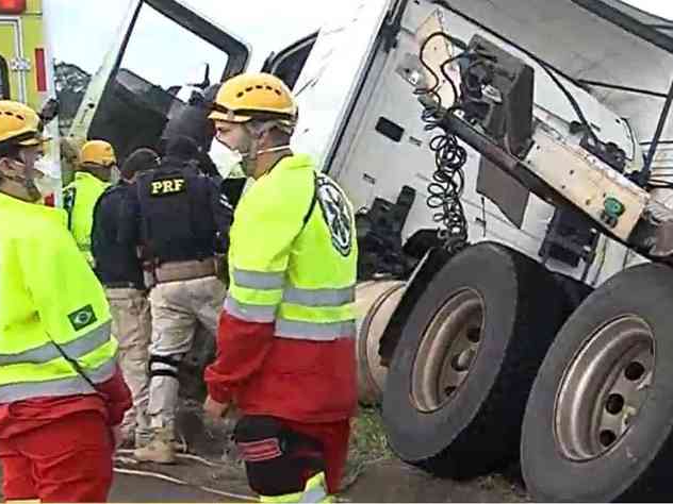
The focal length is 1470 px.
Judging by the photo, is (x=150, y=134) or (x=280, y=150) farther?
(x=150, y=134)

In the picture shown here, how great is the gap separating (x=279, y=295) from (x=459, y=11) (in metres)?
4.74

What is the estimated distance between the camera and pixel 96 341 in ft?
13.7

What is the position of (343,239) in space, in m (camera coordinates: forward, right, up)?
(4.48, 0.02, 0.04)

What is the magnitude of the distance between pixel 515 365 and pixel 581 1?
3.23 metres

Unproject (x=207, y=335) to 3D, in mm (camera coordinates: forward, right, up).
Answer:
(8310, -732, -473)

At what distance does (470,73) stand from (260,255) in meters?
2.63

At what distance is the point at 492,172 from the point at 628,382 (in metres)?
1.83

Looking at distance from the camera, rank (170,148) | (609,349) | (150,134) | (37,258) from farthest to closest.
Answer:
1. (150,134)
2. (170,148)
3. (609,349)
4. (37,258)

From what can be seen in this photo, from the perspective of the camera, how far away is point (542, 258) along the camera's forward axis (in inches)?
319

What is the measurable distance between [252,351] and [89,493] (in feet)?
2.02

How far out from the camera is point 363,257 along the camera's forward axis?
8.53 m

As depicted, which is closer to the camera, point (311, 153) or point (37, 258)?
point (37, 258)

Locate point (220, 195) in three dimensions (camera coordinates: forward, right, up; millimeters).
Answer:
(7507, -590, 291)

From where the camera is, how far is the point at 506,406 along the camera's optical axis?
20.6ft

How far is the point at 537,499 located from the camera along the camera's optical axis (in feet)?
18.7

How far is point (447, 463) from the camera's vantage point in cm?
643

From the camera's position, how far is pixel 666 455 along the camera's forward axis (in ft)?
17.2

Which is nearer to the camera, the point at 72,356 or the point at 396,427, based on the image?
the point at 72,356

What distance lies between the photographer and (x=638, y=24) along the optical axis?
28.8ft

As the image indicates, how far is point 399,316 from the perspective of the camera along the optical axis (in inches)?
286

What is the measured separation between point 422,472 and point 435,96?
68.8 inches

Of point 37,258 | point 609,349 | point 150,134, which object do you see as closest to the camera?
point 37,258
